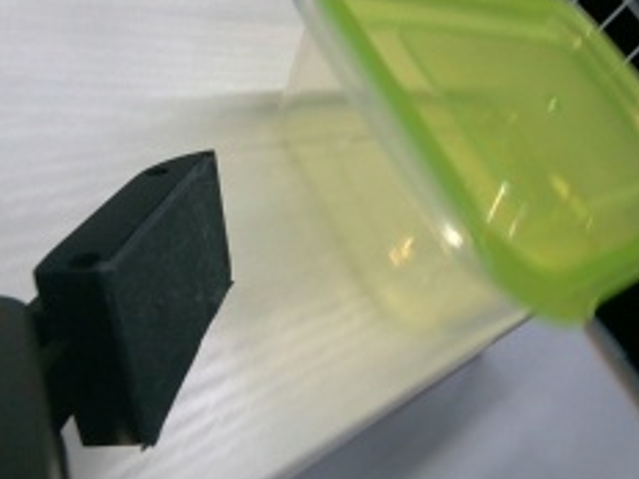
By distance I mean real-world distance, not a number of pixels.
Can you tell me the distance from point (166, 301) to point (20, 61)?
0.34 metres

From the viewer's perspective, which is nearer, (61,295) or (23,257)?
(61,295)

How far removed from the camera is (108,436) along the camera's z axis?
0.09 metres

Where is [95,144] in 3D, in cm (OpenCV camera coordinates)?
(-12.9, -5.6, 36.6)

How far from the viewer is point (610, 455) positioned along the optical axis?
1.571 feet

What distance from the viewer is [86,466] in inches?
11.42

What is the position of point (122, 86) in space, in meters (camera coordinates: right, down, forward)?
(-0.125, -0.099, 0.399)

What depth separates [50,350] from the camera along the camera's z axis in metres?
0.08

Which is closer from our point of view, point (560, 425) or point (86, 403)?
point (86, 403)

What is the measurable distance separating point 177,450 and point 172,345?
0.24 m

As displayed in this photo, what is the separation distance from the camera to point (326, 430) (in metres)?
0.36

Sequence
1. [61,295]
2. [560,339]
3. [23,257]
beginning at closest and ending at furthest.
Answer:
[61,295]
[23,257]
[560,339]

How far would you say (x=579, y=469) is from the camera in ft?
1.49

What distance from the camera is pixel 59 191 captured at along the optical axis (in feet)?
1.12

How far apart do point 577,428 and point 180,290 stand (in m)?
0.47

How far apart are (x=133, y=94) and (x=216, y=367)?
184mm

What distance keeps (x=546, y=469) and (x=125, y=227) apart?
0.44 m

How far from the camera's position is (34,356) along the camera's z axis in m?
0.07

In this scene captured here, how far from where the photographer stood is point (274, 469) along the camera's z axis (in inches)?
13.08

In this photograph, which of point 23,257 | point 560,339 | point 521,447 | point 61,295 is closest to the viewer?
point 61,295

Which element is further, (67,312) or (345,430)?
(345,430)

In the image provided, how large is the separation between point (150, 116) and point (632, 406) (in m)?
0.48

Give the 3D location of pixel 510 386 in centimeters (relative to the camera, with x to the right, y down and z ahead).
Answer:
(15.2, 11.7, 46.5)
